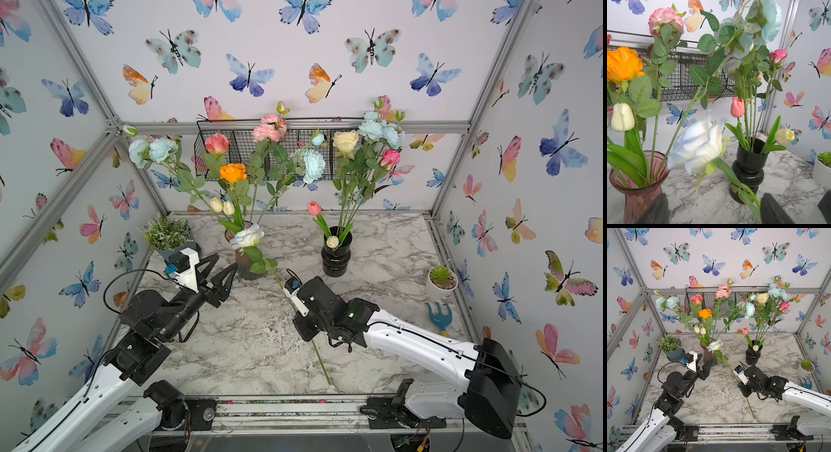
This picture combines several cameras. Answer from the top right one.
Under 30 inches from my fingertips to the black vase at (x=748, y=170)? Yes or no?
yes
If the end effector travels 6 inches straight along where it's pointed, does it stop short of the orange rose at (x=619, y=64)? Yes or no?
yes
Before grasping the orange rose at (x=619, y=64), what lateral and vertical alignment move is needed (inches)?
Depth aside, aligning with the orange rose at (x=619, y=64) needs a move of 6.4 inches left and 1.6 inches up.
